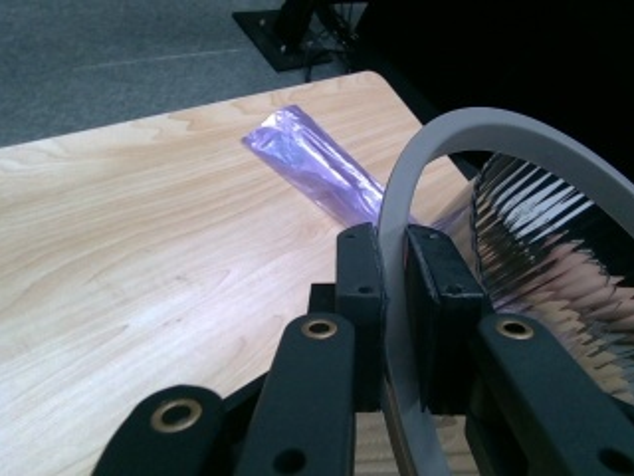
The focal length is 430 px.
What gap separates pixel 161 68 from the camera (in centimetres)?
140.2

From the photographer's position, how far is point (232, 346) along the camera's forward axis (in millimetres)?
378

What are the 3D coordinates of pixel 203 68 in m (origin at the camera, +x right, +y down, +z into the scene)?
(-0.380, -0.569, 1.477)

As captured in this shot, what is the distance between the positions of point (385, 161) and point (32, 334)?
1.398 ft

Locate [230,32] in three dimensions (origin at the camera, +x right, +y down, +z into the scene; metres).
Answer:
(-0.317, -0.761, 1.620)

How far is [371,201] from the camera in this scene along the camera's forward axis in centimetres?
52.6

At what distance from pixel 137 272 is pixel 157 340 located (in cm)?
6.1

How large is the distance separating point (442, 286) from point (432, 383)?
0.02 meters

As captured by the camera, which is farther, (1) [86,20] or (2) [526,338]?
(1) [86,20]

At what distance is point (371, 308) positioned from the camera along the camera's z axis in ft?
0.26

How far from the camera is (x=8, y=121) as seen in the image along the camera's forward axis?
3.654 ft

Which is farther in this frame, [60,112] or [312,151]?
[60,112]

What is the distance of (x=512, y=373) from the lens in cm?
5.9

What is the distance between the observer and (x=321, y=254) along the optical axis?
1.516 feet

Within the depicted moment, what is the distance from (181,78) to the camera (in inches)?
55.62

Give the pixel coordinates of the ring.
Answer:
(529, 139)

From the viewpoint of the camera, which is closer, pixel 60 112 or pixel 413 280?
pixel 413 280

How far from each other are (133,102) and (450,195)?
1.06 meters
